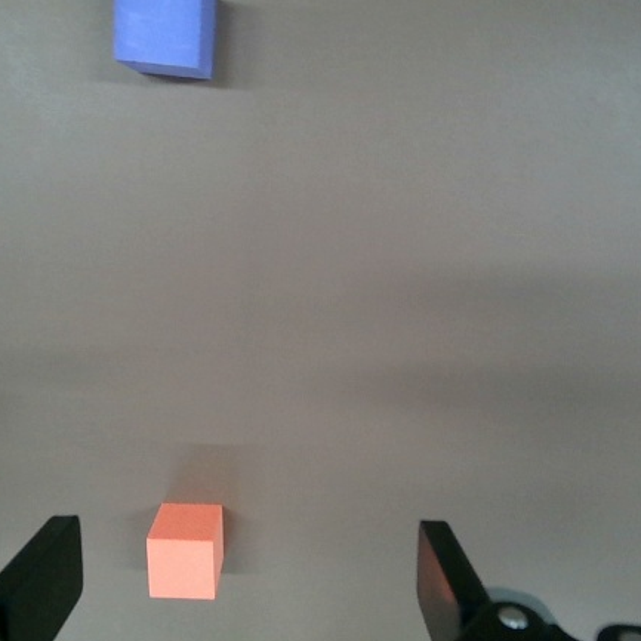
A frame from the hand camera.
Question: Check the distance from my fingertips to the blue block at (165,8). (in centimetres)
Answer: 36

Question: Would you say the orange block at (185,538) is less than 28 centimetres from the gripper's fingertips? (yes/no)
Answer: No.

